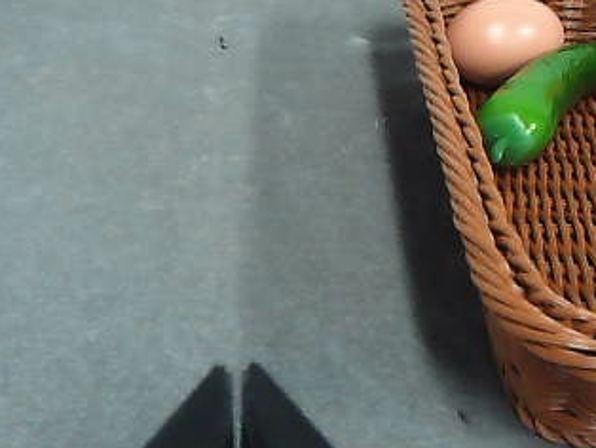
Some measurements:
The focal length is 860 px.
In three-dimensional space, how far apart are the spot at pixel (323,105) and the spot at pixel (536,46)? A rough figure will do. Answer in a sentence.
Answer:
A straight line from the spot at pixel (323,105) to the spot at pixel (536,46) would be 4 in long.
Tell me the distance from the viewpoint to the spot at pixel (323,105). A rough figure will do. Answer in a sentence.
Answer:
The camera sees the spot at pixel (323,105) at a depth of 17 in.
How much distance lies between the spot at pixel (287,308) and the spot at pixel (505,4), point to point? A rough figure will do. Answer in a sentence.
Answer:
Between the spot at pixel (287,308) and the spot at pixel (505,4), the distance is 8 in.
